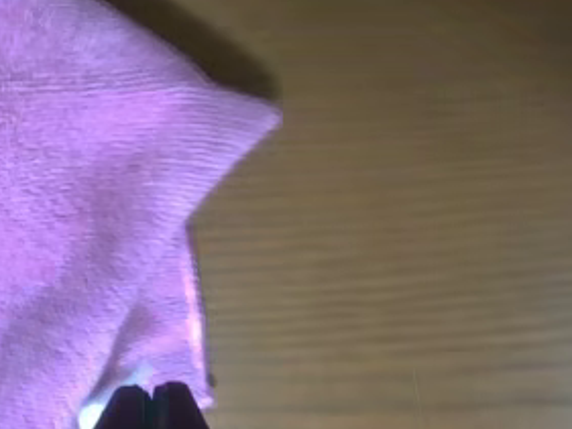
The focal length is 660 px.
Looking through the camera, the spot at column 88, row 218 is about 20.9 centimetres away.
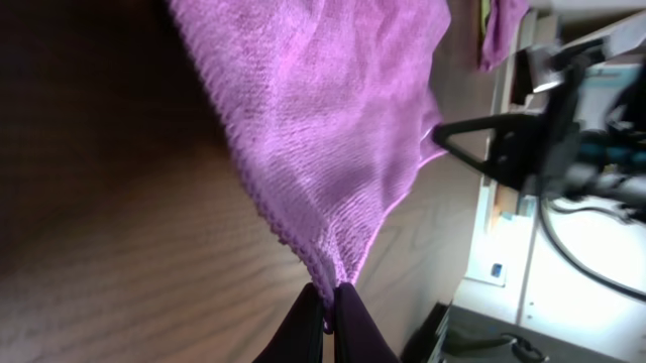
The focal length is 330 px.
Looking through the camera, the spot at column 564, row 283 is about 329.0 centimetres away.
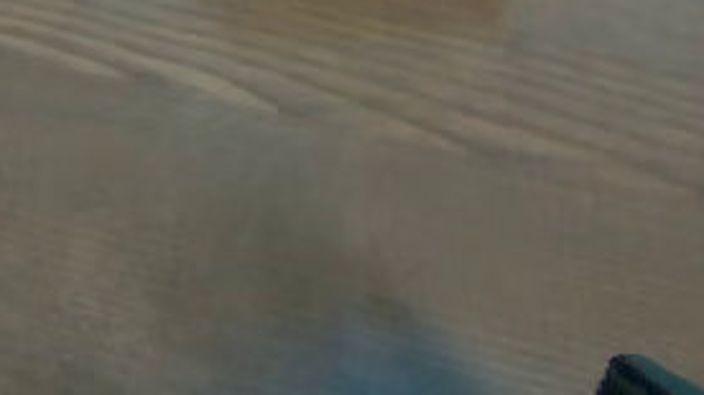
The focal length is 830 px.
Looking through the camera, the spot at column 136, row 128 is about 30.4 centimetres away.
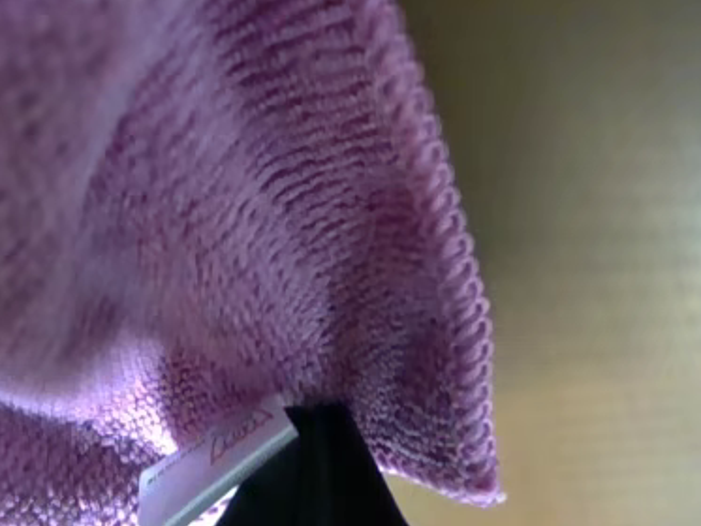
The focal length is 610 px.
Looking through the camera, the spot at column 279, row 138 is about 7.4 centimetres away.
